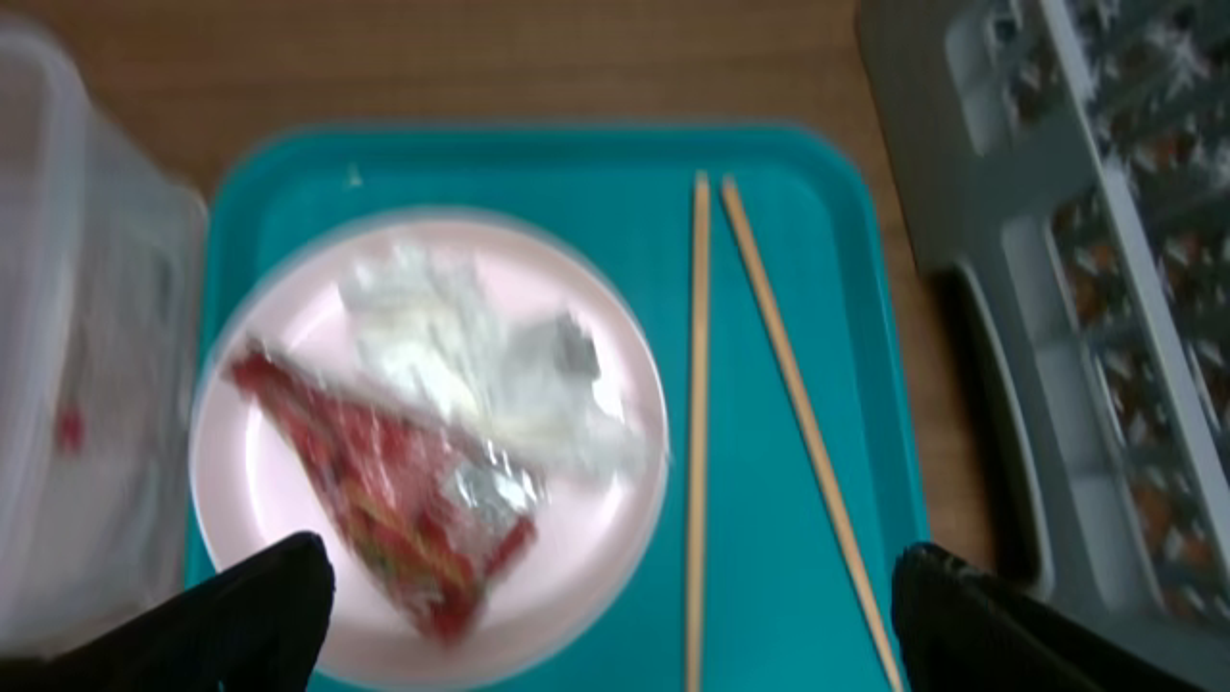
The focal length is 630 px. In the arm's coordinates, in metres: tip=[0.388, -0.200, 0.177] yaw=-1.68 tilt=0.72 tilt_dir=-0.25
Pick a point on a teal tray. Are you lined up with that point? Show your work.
Teal tray: pixel (808, 193)
Going straight down, the gripper lands at: (564, 530)
Error right in the image ≈ 0.119 m
Error up in the image ≈ 0.164 m
Image right, in the arm's axes = (cos(yaw), sin(yaw)) = (cos(-1.68), sin(-1.68)) = (-0.109, -0.994)
Image up, in the arm's axes = (-sin(yaw), cos(yaw)) = (0.994, -0.109)
Move = error right × image right + error up × image up = 0.119 × (-0.109, -0.994) + 0.164 × (0.994, -0.109) = (0.150, -0.136) m
Target = tip + move = (0.388, -0.200) + (0.150, -0.136) = (0.538, -0.336) m
Distance to move = √(0.150² + (-0.136)²) = 0.202 m
Lined up (within 0.02 m)? 0.202 ≥ 0.02, so no
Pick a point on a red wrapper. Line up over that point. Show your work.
Red wrapper: pixel (394, 489)
Going straight down, the gripper lands at: (564, 530)
Error right in the image ≈ -0.068 m
Error up in the image ≈ 0.016 m
Image right, in the arm's axes = (cos(yaw), sin(yaw)) = (cos(-1.68), sin(-1.68)) = (-0.109, -0.994)
Image up, in the arm's axes = (-sin(yaw), cos(yaw)) = (0.994, -0.109)
Move = error right × image right + error up × image up = -0.068 × (-0.109, -0.994) + 0.016 × (0.994, -0.109) = (0.023, 0.066) m
Target = tip + move = (0.388, -0.200) + (0.023, 0.066) = (0.411, -0.134) m
Distance to move = √(0.023² + 0.066²) = 0.070 m
Lined up before moving (within 0.02 m)? 0.070 ≥ 0.02, so no
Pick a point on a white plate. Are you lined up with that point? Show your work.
White plate: pixel (235, 454)
Going straight down, the gripper lands at: (564, 530)
Error right in the image ≈ -0.134 m
Error up in the image ≈ 0.029 m
Image right, in the arm's axes = (cos(yaw), sin(yaw)) = (cos(-1.68), sin(-1.68)) = (-0.109, -0.994)
Image up, in the arm's axes = (-sin(yaw), cos(yaw)) = (0.994, -0.109)
Move = error right × image right + error up × image up = -0.134 × (-0.109, -0.994) + 0.029 × (0.994, -0.109) = (0.043, 0.130) m
Target = tip + move = (0.388, -0.200) + (0.043, 0.130) = (0.431, -0.070) m
Distance to move = √(0.043² + 0.130²) = 0.137 m
Lined up (within 0.02 m)? 0.137 ≥ 0.02, so no
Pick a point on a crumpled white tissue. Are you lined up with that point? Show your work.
Crumpled white tissue: pixel (481, 356)
Going straight down, the gripper lands at: (564, 530)
Error right in the image ≈ -0.038 m
Error up in the image ≈ 0.073 m
Image right, in the arm's axes = (cos(yaw), sin(yaw)) = (cos(-1.68), sin(-1.68)) = (-0.109, -0.994)
Image up, in the arm's axes = (-sin(yaw), cos(yaw)) = (0.994, -0.109)
Move = error right × image right + error up × image up = -0.038 × (-0.109, -0.994) + 0.073 × (0.994, -0.109) = (0.077, 0.030) m
Target = tip + move = (0.388, -0.200) + (0.077, 0.030) = (0.465, -0.170) m
Distance to move = √(0.077² + 0.030²) = 0.083 m
Lined up (within 0.02 m)? 0.083 ≥ 0.02, so no
